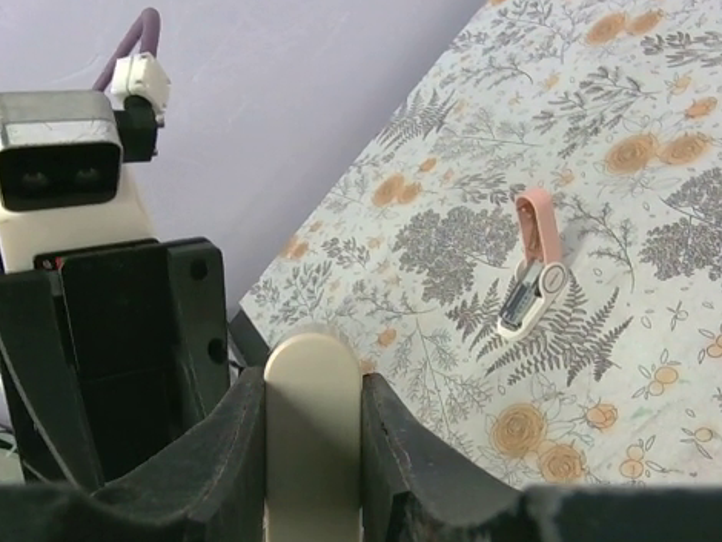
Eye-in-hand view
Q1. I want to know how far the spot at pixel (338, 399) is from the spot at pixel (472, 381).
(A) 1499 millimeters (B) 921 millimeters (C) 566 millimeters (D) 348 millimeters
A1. D

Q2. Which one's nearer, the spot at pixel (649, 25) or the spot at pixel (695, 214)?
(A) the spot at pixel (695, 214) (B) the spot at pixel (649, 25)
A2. A

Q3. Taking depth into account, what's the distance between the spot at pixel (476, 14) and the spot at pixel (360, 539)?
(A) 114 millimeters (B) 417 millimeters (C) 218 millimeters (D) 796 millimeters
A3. D

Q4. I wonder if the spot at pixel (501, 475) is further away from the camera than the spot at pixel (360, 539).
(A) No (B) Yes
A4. B

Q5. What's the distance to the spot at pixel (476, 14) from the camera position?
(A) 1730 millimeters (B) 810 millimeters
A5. B

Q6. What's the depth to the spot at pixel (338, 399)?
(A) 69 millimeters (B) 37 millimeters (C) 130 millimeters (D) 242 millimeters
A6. C

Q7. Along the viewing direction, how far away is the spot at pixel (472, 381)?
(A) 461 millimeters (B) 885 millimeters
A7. A

